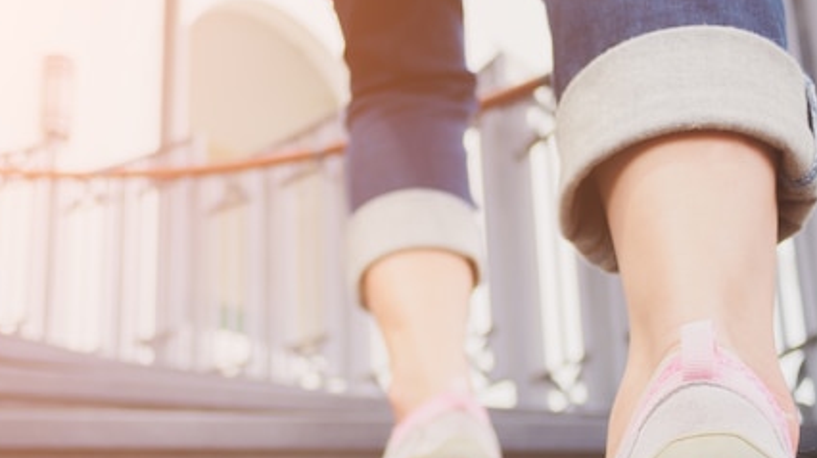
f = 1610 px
**Estimate the rolled jeans cuff at pixel <685, 106>'s real width, not how big it looks in the image. Report lengths in cm. Answer in a sentence.**
I'd estimate 11.8cm.

**Tell me how far into the scene the rolled jeans cuff at pixel <685, 106> sits, measured from the camera. Report lengths in cm. Answer in a sentence.**
I'd estimate 72.6cm.

